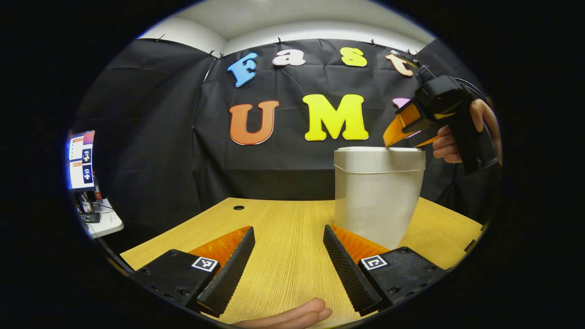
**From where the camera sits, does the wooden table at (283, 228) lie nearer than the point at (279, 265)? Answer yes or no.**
no

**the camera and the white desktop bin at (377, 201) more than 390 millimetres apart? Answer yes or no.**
no

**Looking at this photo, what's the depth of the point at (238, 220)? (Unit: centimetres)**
47.4

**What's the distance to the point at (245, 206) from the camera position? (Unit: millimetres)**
616

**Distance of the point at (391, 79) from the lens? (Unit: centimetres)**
60.9

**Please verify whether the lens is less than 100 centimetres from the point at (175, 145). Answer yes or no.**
yes

